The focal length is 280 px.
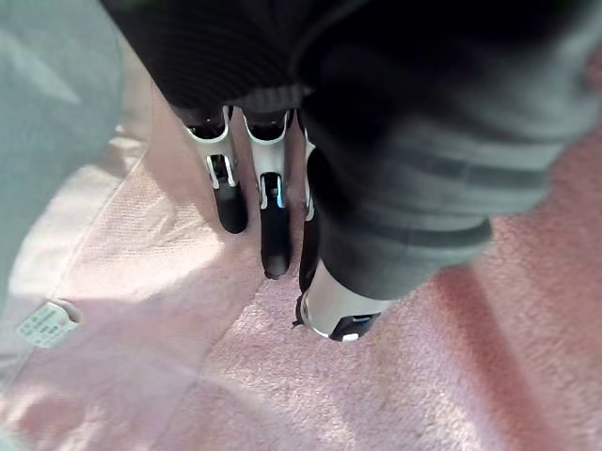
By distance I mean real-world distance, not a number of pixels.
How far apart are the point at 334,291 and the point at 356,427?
9.3 centimetres

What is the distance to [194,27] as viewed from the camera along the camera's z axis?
5.8cm

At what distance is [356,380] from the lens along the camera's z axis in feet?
0.449

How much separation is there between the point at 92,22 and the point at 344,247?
0.177 meters

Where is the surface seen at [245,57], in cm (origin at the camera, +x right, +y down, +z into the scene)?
(-1.4, -3.9, 6.2)

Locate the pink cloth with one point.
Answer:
(168,311)

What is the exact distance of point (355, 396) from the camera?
0.448 ft

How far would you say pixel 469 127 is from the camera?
0.046m

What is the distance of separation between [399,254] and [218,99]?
5.8 centimetres

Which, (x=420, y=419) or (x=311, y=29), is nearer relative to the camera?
(x=311, y=29)

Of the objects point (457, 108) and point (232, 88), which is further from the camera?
point (232, 88)

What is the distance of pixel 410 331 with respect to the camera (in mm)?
127

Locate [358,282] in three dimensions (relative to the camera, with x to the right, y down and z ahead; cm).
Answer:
(1.3, 1.2, 7.6)

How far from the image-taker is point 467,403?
126 millimetres

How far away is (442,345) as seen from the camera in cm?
12.0

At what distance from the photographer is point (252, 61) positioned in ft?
0.203

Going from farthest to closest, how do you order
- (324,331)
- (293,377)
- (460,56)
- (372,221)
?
(293,377)
(324,331)
(372,221)
(460,56)
